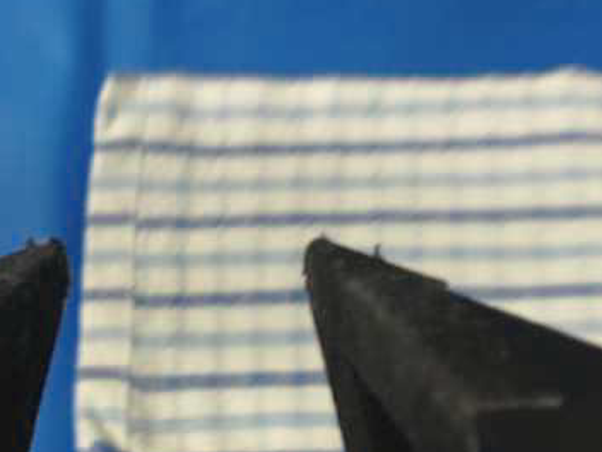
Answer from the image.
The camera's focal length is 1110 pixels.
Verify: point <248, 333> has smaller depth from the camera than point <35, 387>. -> No
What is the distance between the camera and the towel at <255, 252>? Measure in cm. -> 36.1cm
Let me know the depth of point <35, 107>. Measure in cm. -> 38.5cm
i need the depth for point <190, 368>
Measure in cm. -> 34.7cm
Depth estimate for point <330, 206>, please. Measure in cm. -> 36.8cm
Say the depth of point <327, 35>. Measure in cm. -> 39.7cm
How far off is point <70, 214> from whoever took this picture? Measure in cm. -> 37.0cm
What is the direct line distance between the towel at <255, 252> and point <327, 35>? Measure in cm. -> 8.8cm
